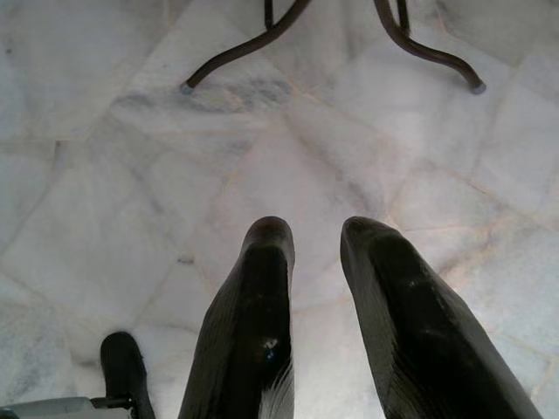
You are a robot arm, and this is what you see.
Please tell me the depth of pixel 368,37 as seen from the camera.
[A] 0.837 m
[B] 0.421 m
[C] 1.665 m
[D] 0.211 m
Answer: A
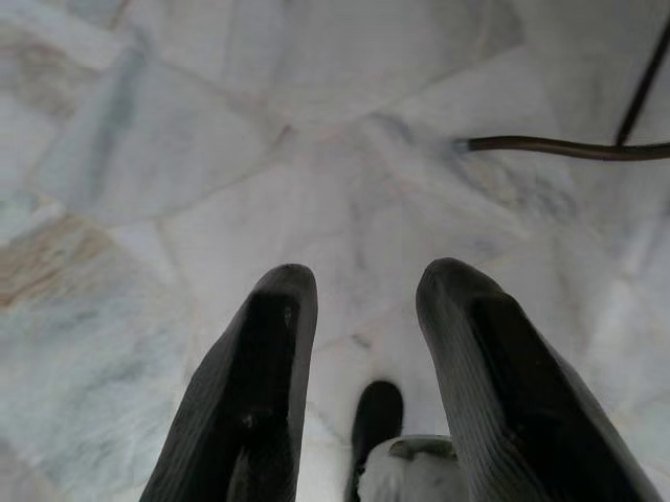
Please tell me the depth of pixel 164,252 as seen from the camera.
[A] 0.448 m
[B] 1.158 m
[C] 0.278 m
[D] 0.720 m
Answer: D
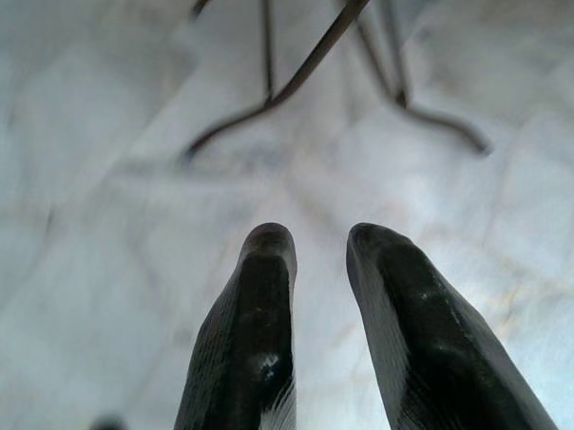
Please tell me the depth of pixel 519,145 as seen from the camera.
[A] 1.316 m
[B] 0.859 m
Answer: B
